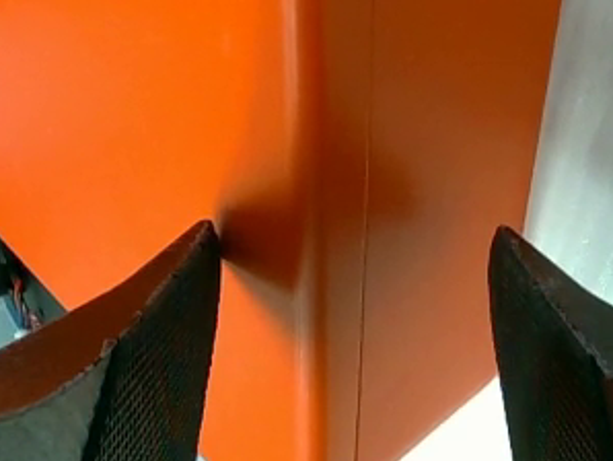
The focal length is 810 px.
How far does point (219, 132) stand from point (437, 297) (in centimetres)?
5.7

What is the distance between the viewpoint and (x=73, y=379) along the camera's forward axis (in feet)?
0.260

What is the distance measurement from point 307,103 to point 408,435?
9.2 cm

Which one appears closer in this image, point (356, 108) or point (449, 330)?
point (356, 108)

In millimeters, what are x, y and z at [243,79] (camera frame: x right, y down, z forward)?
(-9, -22, 118)

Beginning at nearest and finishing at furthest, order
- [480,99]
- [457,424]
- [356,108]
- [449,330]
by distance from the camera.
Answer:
[356,108] < [480,99] < [449,330] < [457,424]

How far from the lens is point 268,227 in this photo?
0.431ft

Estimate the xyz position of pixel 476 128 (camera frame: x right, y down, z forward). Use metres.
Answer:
(0.030, -0.018, 0.141)

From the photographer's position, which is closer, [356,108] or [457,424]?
[356,108]

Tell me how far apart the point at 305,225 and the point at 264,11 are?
3.4 cm

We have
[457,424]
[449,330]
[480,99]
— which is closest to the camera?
[480,99]

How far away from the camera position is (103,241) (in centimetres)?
19.6

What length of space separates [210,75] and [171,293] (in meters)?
0.035

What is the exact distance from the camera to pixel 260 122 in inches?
4.71

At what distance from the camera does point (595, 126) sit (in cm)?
15.0

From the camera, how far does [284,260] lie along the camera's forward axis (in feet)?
0.433

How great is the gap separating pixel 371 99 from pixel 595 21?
0.051 metres

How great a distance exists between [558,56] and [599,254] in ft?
0.139

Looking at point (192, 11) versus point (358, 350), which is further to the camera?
point (358, 350)

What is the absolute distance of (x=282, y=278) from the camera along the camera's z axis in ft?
0.442

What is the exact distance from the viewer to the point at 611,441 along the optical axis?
0.070 metres

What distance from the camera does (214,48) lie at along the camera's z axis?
0.121 m

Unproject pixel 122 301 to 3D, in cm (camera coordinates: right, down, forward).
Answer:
(-2.3, 0.9, 10.5)
